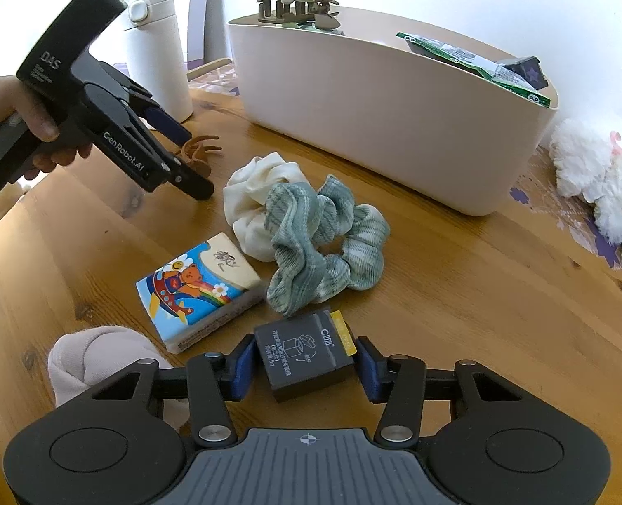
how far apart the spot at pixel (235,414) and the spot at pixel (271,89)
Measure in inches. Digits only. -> 9.9
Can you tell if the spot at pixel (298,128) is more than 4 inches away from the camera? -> yes
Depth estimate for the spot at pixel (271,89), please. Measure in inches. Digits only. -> 9.6
